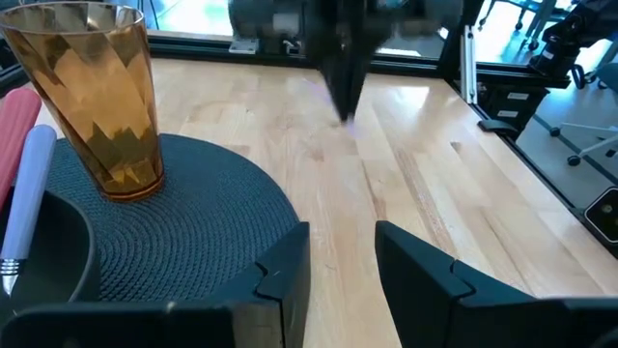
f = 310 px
With respect to the gripper tips, the lateral displacement of the amber cup at (x=78, y=43) is 16.5 centimeters left.
The end effector points straight at the lavender-handled utensil at (x=40, y=144) after shifting 18.4 centimeters left and 0.8 centimeters up.
I can touch the red-pink handle at (x=20, y=109) with my fingertips by moving 20.1 centimeters left, 2.8 centimeters up and 10.9 centimeters forward.
For the fingers to point right at the amber cup at (x=78, y=43), the wrist-cam view says move up.
